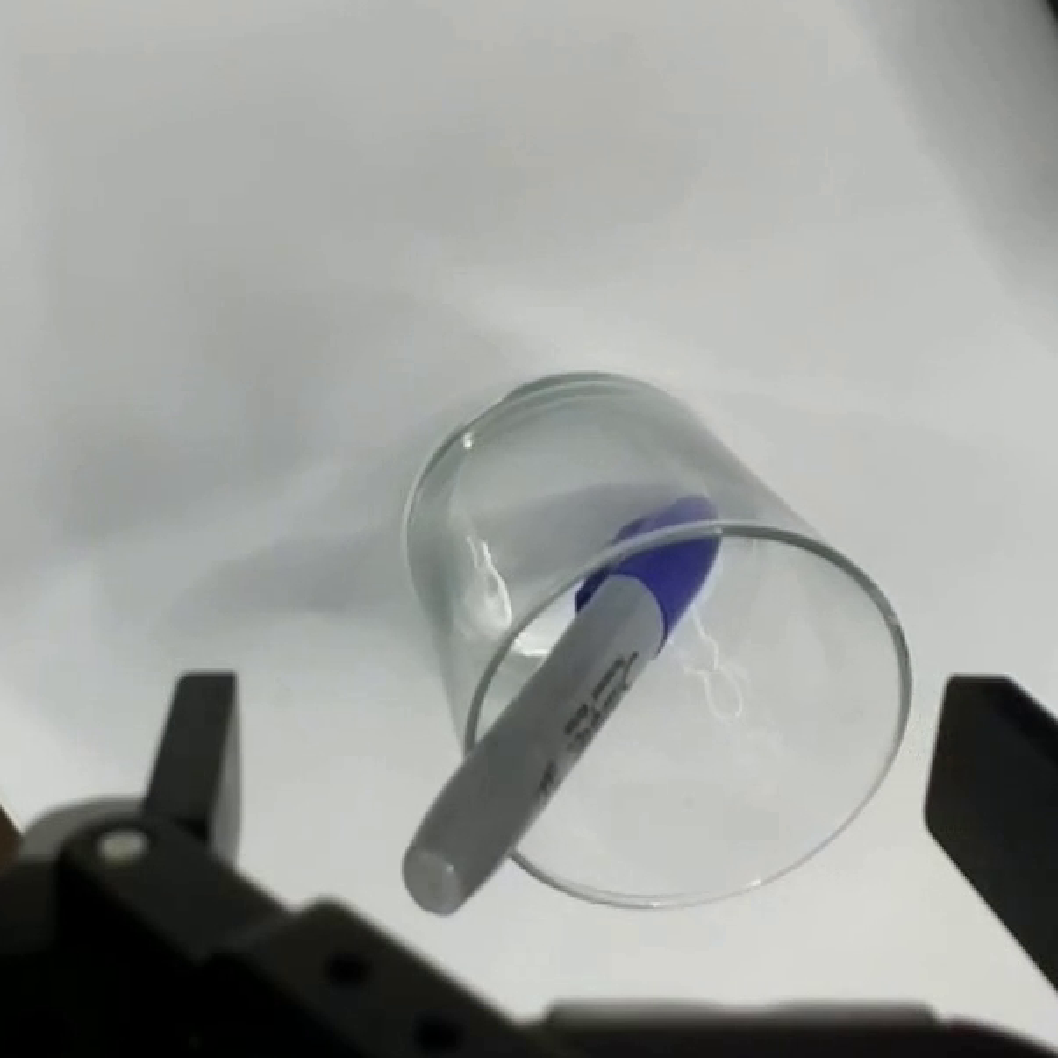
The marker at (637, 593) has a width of 0.6 inches.
